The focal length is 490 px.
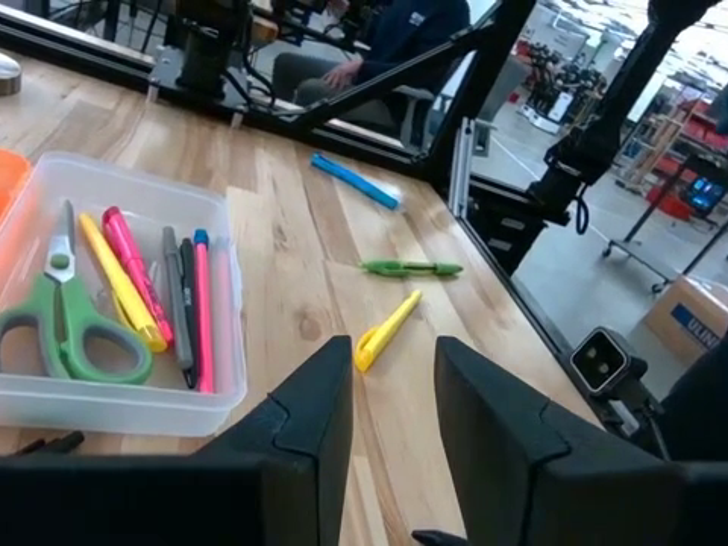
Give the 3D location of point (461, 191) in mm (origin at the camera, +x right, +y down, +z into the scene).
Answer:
(141, -117, 716)

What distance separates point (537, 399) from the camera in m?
0.075

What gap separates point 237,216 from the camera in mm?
454

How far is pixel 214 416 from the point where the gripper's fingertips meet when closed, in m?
0.159

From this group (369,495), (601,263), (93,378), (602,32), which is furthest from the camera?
(602,32)

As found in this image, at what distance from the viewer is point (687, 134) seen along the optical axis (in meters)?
3.933

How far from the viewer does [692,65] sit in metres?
3.951

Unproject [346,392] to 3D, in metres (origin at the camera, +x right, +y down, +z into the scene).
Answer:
(-0.003, 0.021, 0.087)

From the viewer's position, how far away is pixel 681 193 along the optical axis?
411.4 cm

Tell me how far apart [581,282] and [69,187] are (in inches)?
129.49

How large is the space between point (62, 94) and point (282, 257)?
32.5 centimetres

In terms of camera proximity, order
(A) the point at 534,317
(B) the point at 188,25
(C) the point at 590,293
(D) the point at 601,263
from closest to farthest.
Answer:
(A) the point at 534,317
(B) the point at 188,25
(C) the point at 590,293
(D) the point at 601,263

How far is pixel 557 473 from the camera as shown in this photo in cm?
5.6

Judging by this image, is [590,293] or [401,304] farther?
[590,293]

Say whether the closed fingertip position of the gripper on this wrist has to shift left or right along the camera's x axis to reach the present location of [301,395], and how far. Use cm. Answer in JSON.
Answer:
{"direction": "left", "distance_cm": 1.8}

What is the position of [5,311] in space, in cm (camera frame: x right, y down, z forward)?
(-18.5, 2.0, 24.7)

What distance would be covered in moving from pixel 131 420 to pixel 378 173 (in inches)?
21.62

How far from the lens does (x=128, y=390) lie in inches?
8.59

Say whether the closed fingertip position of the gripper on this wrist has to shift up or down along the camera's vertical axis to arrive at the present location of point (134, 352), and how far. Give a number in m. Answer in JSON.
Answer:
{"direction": "down", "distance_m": 0.023}

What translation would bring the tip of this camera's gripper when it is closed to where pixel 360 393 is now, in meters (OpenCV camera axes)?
(-0.011, 0.060, 0.216)

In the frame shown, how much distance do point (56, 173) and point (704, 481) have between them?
407 mm

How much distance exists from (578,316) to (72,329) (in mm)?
2861

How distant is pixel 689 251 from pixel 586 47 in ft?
6.327

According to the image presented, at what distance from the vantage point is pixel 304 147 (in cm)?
68.4

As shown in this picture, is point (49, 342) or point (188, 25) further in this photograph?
point (188, 25)

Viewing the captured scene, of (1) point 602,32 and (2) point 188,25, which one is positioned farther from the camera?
(1) point 602,32

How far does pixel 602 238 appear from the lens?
13.202ft
